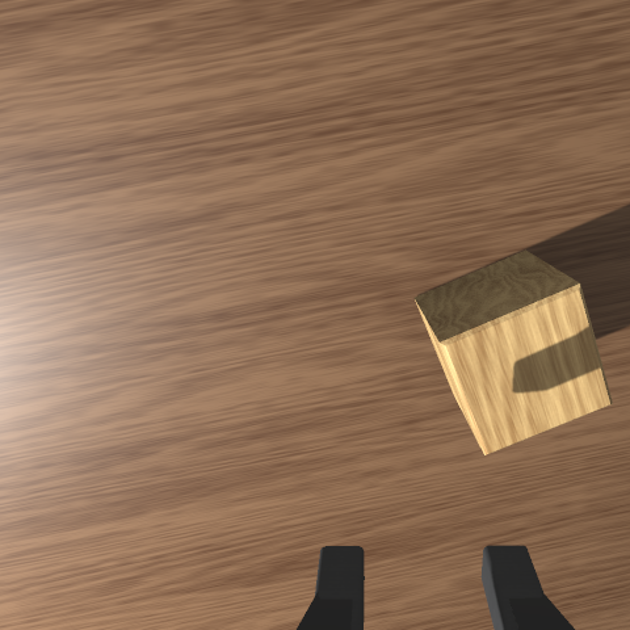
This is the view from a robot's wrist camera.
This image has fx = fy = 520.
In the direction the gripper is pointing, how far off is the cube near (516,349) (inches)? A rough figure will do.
roughly 2in
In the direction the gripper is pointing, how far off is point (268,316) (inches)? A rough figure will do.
roughly 3in
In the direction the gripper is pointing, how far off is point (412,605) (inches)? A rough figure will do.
roughly 3in
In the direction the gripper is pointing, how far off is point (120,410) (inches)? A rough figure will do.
roughly 3in
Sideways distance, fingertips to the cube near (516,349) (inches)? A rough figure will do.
1in to the right
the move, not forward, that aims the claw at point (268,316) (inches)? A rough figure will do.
2in to the left; 1in up
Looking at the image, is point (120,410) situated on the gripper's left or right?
left
